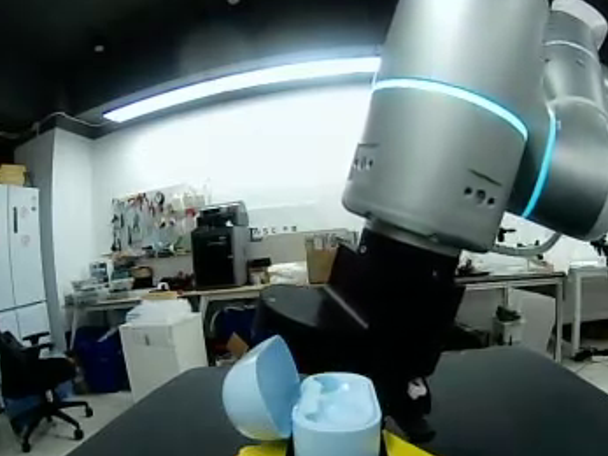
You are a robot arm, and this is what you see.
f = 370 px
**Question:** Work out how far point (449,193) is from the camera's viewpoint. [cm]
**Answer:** 17 centimetres

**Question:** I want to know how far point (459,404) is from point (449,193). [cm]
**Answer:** 35 centimetres

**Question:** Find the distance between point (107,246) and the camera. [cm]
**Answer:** 355 centimetres

